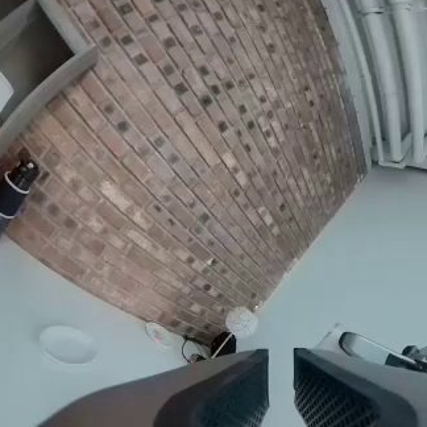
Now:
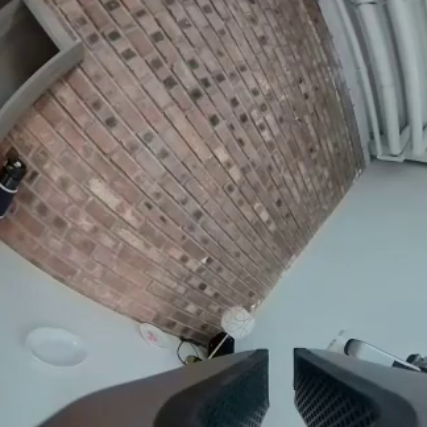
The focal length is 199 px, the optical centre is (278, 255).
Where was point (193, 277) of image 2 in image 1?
[198, 278]
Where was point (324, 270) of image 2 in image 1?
[325, 273]
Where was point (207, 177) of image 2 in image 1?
[214, 181]
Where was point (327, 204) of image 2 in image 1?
[329, 209]
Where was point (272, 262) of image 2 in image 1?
[274, 265]
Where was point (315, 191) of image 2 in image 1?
[318, 196]
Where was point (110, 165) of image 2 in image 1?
[120, 168]
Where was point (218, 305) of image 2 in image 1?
[221, 305]
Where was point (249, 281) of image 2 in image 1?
[252, 282]
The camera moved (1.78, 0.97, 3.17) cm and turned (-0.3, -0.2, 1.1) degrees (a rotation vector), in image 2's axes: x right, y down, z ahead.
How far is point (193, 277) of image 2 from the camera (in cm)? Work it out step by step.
Match in image 1: (198, 278)
Lens distortion: too large to triangulate
Estimated depth ≈ 86.1 cm
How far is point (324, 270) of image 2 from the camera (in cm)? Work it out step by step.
Match in image 1: (325, 273)
Lens distortion: small
With the camera's turn undone = (325, 273) rotated by (0.3, 0.2, -1.1) degrees = (326, 271)
Disparity in x = 326 - 324 = 2 px, too small to triangulate
Estimated depth ≈ 123.1 cm
